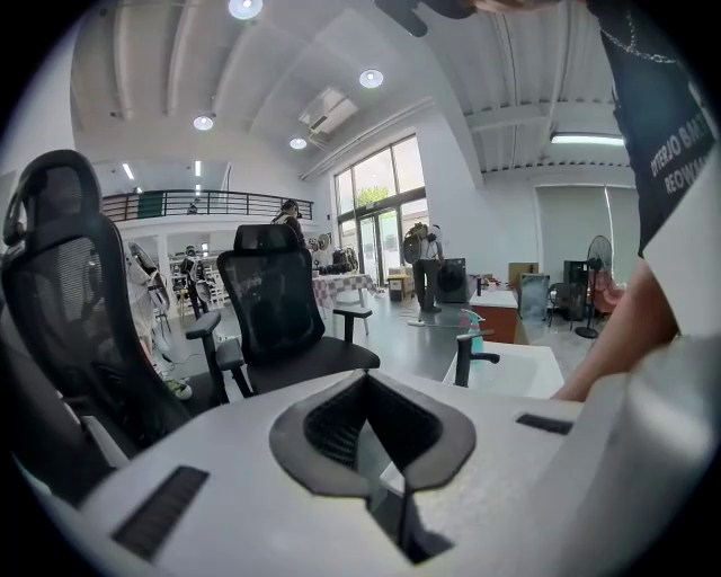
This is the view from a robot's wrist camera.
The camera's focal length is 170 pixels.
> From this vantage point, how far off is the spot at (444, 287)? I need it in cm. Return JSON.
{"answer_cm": 327}
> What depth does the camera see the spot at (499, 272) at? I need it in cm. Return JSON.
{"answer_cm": 306}
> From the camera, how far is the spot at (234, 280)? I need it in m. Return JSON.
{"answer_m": 0.73}
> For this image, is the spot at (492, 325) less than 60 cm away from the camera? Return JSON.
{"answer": false}
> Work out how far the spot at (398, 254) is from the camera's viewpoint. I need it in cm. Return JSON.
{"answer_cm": 493}
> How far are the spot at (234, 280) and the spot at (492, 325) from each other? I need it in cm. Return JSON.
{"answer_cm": 189}
